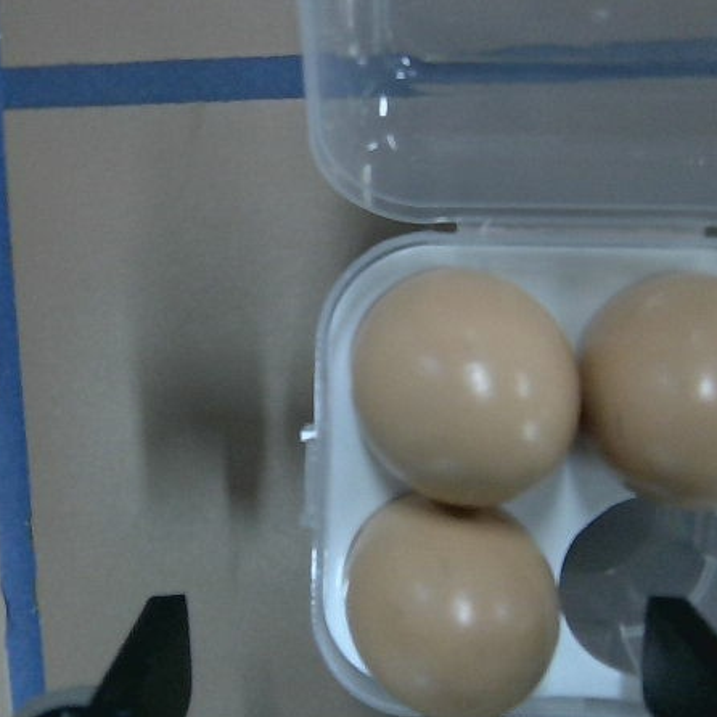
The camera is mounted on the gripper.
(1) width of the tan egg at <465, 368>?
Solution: ~0.039 meters
